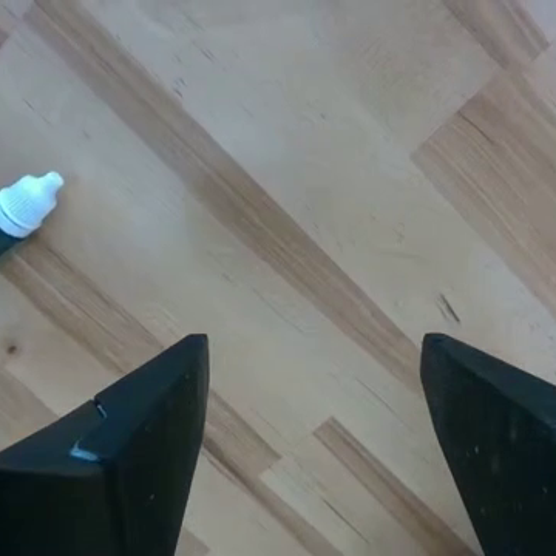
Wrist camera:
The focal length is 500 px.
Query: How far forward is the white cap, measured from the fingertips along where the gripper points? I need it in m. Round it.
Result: 0.08m
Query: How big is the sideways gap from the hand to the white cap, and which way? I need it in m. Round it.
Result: left by 0.10m
